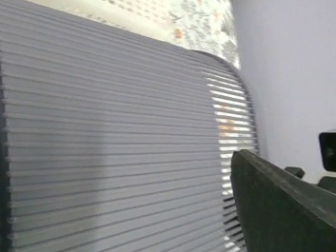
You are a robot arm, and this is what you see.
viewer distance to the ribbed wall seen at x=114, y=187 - 19.3 cm
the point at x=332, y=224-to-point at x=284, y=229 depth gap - 2.2 cm
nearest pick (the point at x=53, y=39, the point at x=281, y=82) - the point at x=53, y=39
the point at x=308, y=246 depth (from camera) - 9.7 cm
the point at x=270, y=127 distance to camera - 92.1 cm
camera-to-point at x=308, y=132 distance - 87.1 cm
